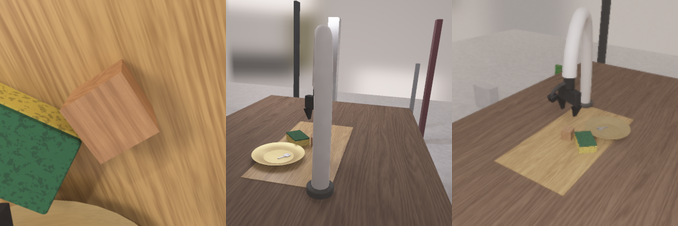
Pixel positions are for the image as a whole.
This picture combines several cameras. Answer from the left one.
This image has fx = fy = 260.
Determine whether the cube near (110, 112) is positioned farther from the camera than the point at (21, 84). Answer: No.
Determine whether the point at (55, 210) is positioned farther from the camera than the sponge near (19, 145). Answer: Yes.
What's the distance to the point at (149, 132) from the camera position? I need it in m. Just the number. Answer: 0.164
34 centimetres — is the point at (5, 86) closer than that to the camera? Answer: Yes.
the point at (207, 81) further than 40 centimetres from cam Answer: No.
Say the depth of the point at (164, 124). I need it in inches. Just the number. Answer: 8.3
